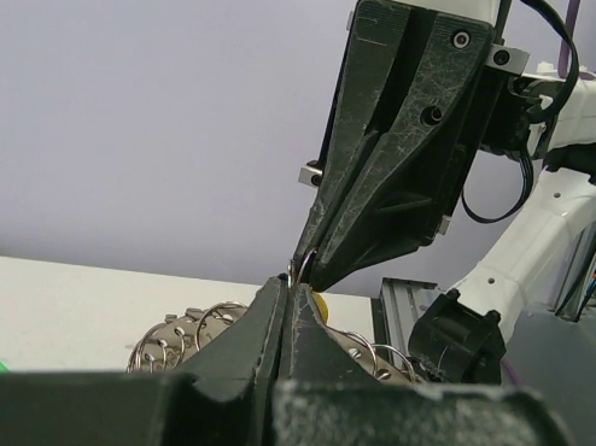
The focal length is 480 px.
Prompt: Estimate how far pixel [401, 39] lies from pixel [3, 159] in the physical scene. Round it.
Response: Between pixel [3, 159] and pixel [401, 39], the distance is 78 centimetres.

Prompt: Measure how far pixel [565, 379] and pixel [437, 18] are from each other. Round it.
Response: The segment joining pixel [565, 379] and pixel [437, 18] has a length of 59 centimetres.

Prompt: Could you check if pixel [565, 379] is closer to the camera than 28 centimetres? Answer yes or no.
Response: no

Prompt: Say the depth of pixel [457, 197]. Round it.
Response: The distance from the camera to pixel [457, 197] is 22 centimetres.

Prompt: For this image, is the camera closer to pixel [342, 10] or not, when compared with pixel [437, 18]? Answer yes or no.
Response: no

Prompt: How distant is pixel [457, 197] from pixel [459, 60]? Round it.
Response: The distance separating pixel [459, 60] and pixel [457, 197] is roughly 7 centimetres.

